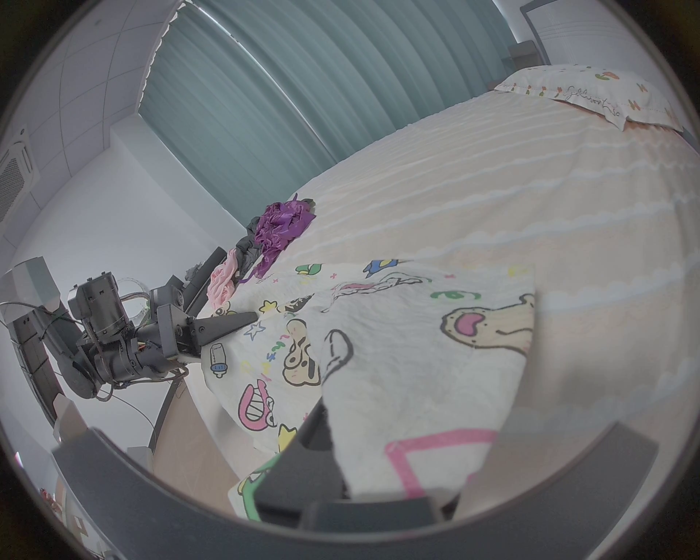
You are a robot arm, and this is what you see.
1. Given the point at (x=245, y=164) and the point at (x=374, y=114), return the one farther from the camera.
The point at (x=245, y=164) is the farther one.
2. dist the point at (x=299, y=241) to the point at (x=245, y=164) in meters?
Best guess: 1.80m.
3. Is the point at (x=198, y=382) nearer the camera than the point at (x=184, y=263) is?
yep
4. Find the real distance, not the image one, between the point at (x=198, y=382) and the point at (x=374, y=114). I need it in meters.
Around 1.68m.
